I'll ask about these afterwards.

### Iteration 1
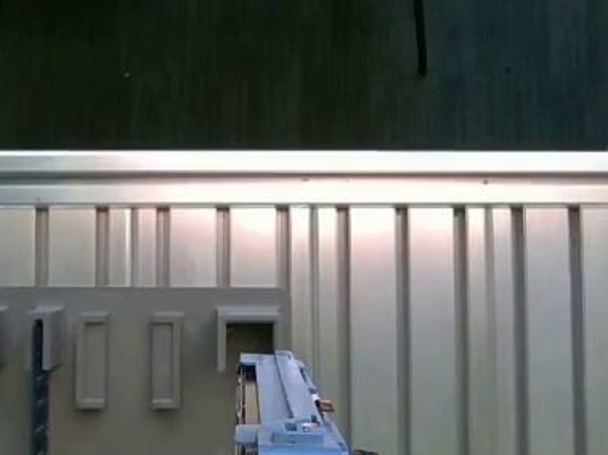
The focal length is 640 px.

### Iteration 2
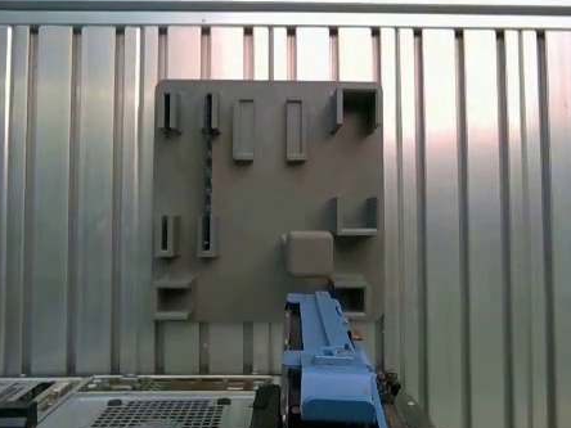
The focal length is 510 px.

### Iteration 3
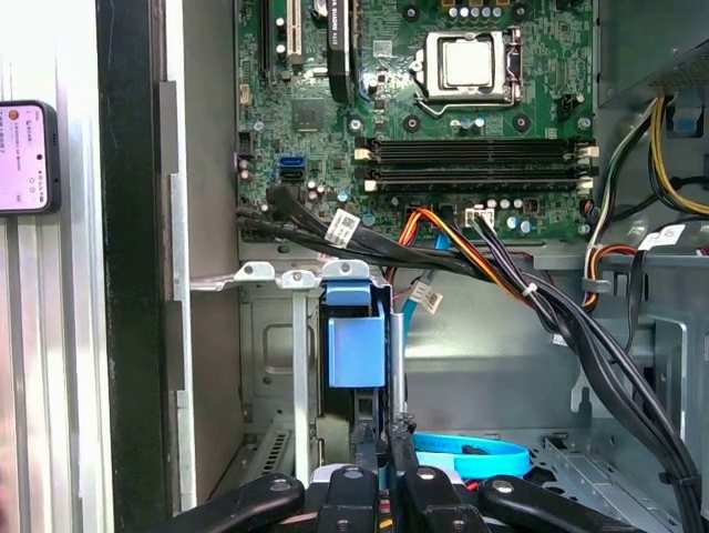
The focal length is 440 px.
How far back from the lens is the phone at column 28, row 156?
30.6 cm
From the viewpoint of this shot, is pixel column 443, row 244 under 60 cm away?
Yes
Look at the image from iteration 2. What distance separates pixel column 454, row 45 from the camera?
47.1 cm
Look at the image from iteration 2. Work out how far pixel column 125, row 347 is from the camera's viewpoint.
45.7 cm
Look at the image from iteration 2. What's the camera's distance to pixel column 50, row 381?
43.5 cm
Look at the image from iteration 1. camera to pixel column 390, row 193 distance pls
43.3 cm
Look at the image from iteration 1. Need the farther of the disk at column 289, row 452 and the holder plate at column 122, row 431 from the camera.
The holder plate
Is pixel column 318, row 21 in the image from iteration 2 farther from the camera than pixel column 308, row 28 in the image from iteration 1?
No
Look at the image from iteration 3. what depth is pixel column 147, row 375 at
14.8 cm
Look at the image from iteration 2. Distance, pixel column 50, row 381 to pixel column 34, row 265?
10.2 cm
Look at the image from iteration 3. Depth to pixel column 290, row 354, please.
32.2 cm
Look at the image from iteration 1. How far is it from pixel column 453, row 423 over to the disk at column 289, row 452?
32.8 cm
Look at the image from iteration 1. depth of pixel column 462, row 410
43.0 cm
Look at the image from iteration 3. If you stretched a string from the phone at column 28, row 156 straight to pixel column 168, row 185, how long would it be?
23.3 cm
